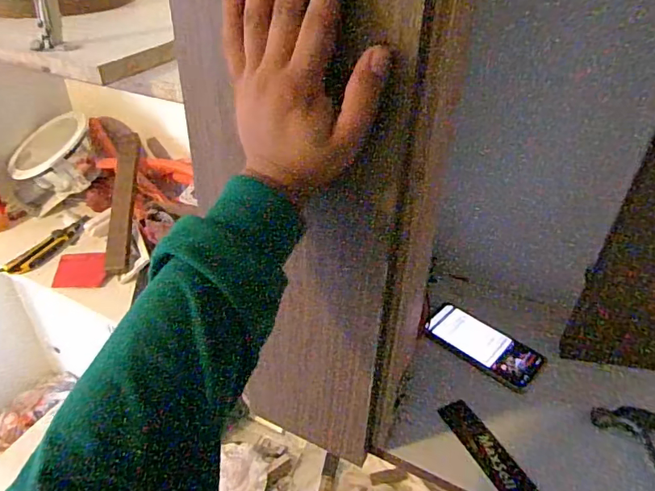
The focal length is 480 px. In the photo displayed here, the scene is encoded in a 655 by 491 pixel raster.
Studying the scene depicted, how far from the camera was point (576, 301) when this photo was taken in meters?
0.682

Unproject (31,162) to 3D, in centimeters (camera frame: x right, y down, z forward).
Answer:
(-57.2, -16.1, 90.0)

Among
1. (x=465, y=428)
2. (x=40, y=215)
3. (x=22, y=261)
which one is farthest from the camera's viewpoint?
(x=40, y=215)

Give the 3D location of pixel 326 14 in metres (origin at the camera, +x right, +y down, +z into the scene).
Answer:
(-0.001, -0.141, 0.294)

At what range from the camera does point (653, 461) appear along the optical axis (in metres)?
0.579

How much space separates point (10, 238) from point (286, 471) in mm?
826

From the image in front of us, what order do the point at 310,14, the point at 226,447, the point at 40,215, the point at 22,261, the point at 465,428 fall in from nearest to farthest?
the point at 310,14 < the point at 465,428 < the point at 22,261 < the point at 40,215 < the point at 226,447

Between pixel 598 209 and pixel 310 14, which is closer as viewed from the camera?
pixel 310 14

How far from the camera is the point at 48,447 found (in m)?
0.262

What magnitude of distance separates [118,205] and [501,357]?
68.3 cm

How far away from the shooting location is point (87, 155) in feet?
3.076

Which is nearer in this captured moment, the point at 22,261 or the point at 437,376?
the point at 437,376

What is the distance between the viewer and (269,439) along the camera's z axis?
4.102 feet

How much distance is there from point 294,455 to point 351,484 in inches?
6.22

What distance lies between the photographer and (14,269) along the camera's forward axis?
0.814 m

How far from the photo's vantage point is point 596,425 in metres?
0.626

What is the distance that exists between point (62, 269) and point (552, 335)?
797 millimetres

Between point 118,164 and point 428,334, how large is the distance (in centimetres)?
65.4

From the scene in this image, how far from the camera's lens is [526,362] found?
0.682m

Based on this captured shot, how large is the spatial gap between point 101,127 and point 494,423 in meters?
0.875

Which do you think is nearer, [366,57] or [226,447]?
[366,57]

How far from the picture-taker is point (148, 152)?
997 millimetres

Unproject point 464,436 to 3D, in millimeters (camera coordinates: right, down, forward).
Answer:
(169, 238, 612)
